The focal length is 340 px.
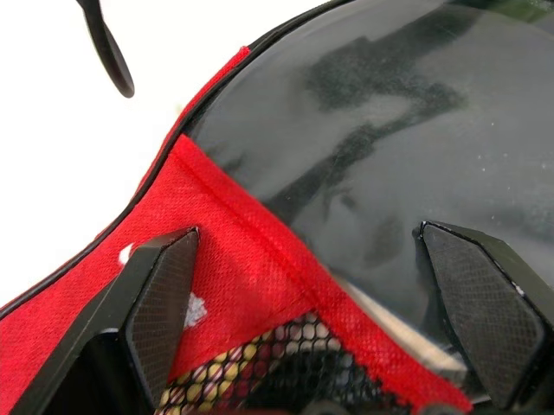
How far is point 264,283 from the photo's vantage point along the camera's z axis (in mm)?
98

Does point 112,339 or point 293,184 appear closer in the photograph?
point 112,339

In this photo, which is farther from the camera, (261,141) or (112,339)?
(261,141)

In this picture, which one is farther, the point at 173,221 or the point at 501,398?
the point at 173,221

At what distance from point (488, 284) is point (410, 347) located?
0.089ft

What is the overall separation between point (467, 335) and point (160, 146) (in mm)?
120

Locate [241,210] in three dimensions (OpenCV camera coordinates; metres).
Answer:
(-0.009, 0.001, 0.102)

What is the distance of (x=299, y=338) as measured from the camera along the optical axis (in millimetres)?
91

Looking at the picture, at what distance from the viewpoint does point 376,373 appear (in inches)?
3.23

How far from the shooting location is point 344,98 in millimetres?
120

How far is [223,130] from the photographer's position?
119mm

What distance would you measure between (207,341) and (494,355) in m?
0.068

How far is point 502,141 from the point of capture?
0.108 metres

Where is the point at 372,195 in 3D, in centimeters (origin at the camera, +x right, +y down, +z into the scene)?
(3.1, -0.3, 10.5)

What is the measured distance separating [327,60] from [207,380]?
0.114m

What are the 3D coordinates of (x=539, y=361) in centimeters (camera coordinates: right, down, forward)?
(4.7, 2.8, 6.0)

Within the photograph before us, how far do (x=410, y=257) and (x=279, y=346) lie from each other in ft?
0.145

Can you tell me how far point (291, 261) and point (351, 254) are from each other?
17mm

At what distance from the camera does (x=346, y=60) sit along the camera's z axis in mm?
125

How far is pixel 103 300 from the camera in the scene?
6.5 centimetres

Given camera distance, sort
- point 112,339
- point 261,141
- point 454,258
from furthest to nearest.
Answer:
point 261,141 > point 454,258 > point 112,339

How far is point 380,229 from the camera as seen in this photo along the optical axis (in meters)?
0.101

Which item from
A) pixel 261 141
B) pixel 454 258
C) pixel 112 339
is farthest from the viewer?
pixel 261 141
